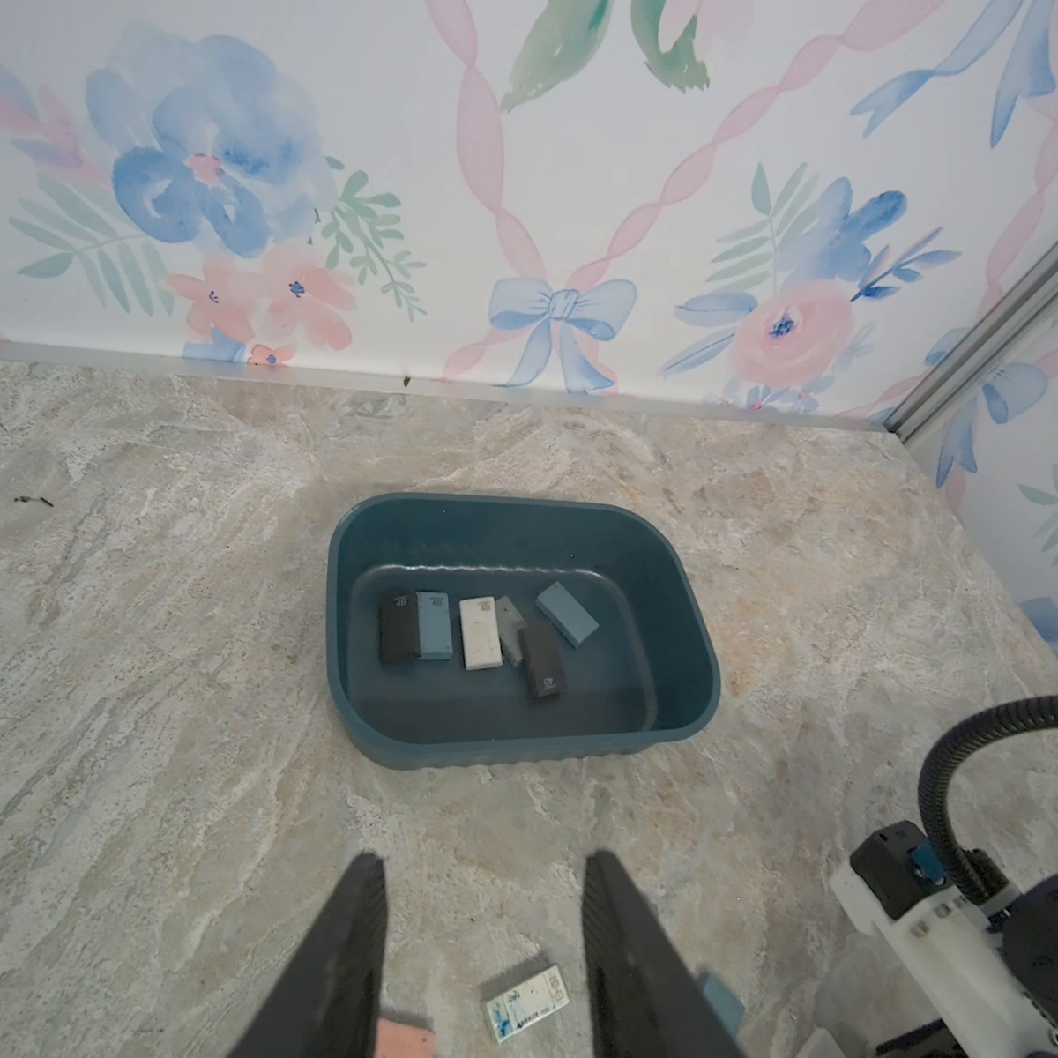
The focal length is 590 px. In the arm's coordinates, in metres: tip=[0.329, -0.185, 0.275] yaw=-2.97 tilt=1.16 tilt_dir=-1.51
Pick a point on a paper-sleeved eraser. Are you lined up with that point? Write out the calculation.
Paper-sleeved eraser: pixel (525, 1003)
Going straight down, the gripper lands at: (352, 994)
Error right in the image ≈ 0.086 m
Error up in the image ≈ -0.003 m
Image right, in the arm's axes = (cos(yaw), sin(yaw)) = (cos(-2.97), sin(-2.97)) = (-0.985, -0.171)
Image up, in the arm's axes = (-sin(yaw), cos(yaw)) = (0.171, -0.985)
Move = error right * image right + error up * image up = 0.086 * (-0.985, -0.171) + (-0.003) * (0.171, -0.985) = (-0.085, -0.012) m
Target = tip + move = (0.329, -0.185) + (-0.085, -0.012) = (0.244, -0.197) m
Length of the move = sqrt((-0.085)^2 + (-0.012)^2) = 0.086 m
Lined up (within 0.02 m)? 0.086 >= 0.02, so no
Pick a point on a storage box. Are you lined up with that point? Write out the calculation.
Storage box: pixel (525, 746)
Going straight down, the gripper lands at: (352, 994)
Error right in the image ≈ 0.071 m
Error up in the image ≈ 0.098 m
Image right, in the arm's axes = (cos(yaw), sin(yaw)) = (cos(-2.97), sin(-2.97)) = (-0.985, -0.171)
Image up, in the arm's axes = (-sin(yaw), cos(yaw)) = (0.171, -0.985)
Move = error right * image right + error up * image up = 0.071 * (-0.985, -0.171) + 0.098 * (0.171, -0.985) = (-0.053, -0.109) m
Target = tip + move = (0.329, -0.185) + (-0.053, -0.109) = (0.276, -0.294) m
Length of the move = sqrt((-0.053)^2 + (-0.109)^2) = 0.121 m
Lined up (within 0.02 m)? 0.121 >= 0.02, so no
